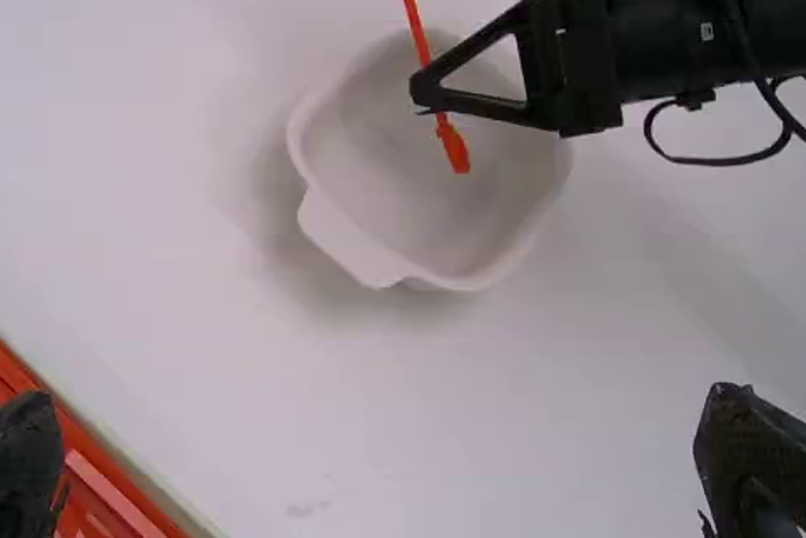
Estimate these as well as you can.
[request] would 40cm of forward travel leave the gripper short of the bowl seen at <382, 248>
[reply] no
